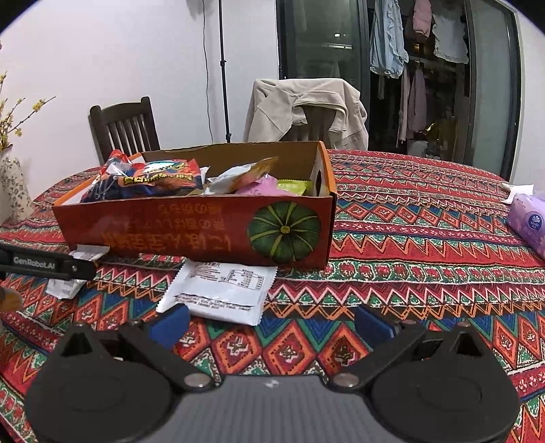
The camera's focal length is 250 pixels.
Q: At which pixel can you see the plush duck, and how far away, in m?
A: Not visible
